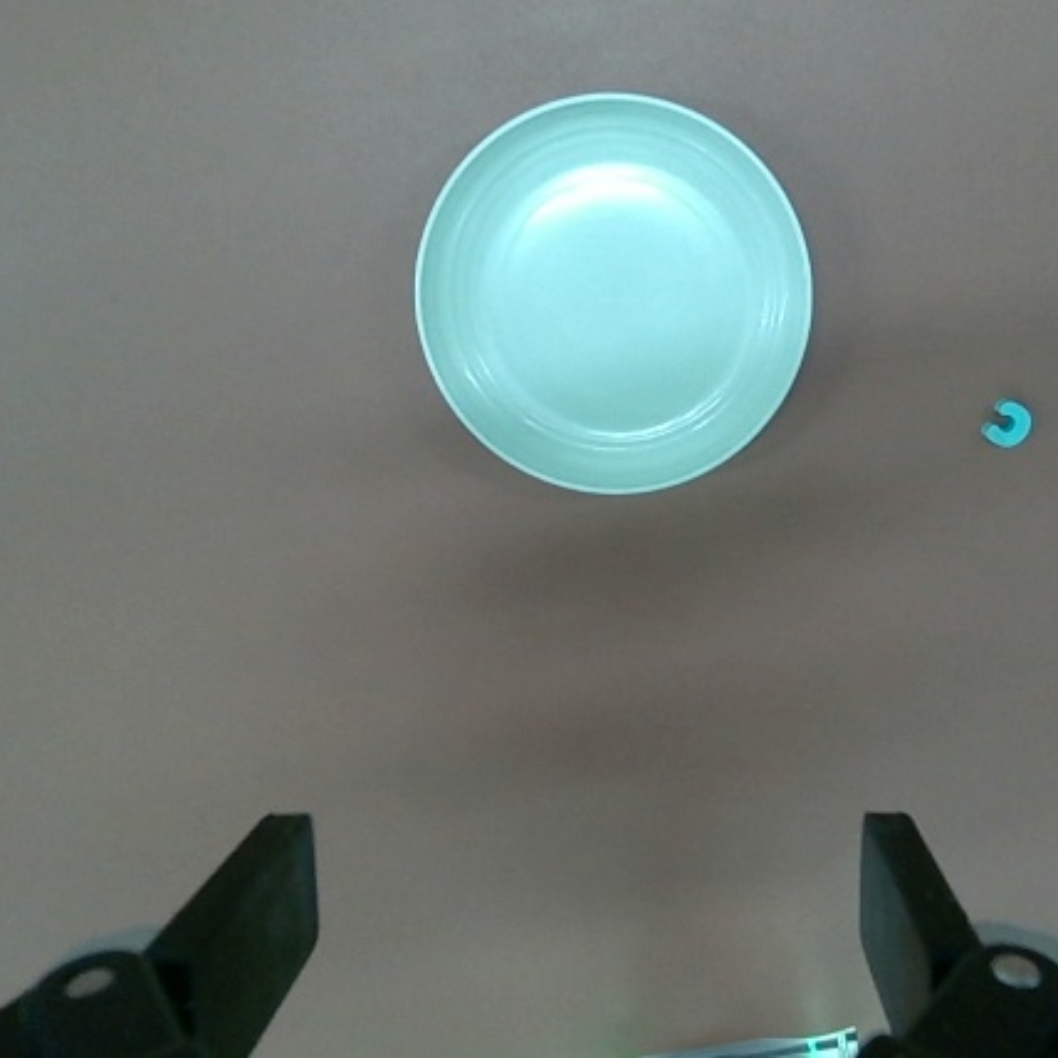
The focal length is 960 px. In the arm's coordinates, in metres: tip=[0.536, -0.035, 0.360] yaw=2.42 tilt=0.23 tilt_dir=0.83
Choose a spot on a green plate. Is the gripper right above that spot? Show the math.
Green plate: pixel (619, 278)
Where the gripper would land: (631, 380)
Error right in the image: about -0.005 m
Error up in the image: about 0.053 m
Image right, in the arm's axes = (cos(yaw), sin(yaw)) = (cos(2.42), sin(2.42)) = (-0.751, 0.661)
Image up, in the arm's axes = (-sin(yaw), cos(yaw)) = (-0.661, -0.751)
Move = error right * image right + error up * image up = -0.005 * (-0.751, 0.661) + 0.053 * (-0.661, -0.751) = (-0.031, -0.043) m
New position = tip + move = (0.536, -0.035) + (-0.031, -0.043) = (0.505, -0.078) m
Length of the move = sqrt((-0.031)^2 + (-0.043)^2) = 0.053 m
Lined up (within 0.02 m)? 0.053 >= 0.02, so no
